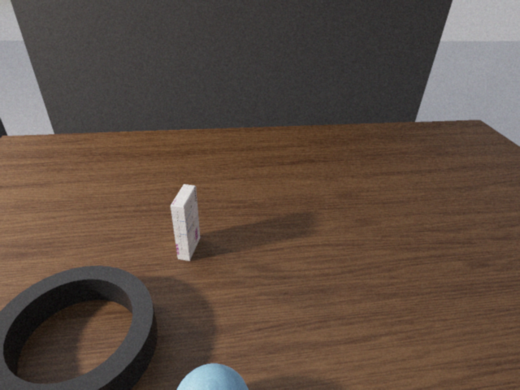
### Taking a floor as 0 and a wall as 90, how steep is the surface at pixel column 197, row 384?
about 22°

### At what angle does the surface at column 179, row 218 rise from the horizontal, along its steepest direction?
about 90°

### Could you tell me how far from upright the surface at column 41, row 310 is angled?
about 0°

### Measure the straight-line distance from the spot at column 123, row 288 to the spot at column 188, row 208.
about 7.5cm

